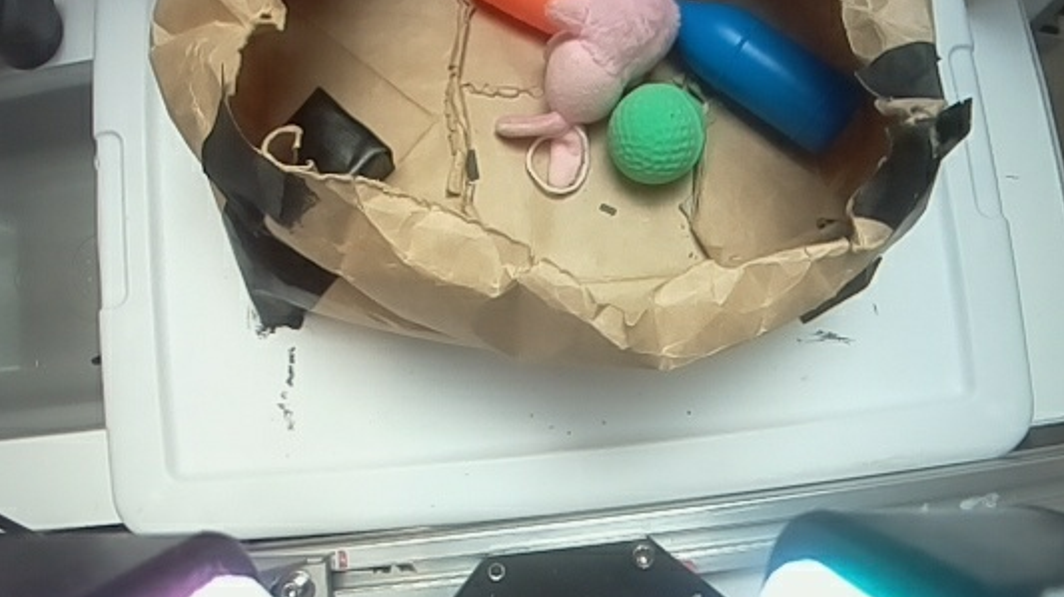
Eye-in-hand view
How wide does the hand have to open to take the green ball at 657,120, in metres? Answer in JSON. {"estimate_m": 0.039}
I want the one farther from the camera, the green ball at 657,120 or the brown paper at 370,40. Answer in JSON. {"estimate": "brown paper"}
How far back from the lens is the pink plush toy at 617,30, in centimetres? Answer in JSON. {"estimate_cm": 26.4}
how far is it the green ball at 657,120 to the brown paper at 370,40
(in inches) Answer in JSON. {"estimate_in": 5.6}
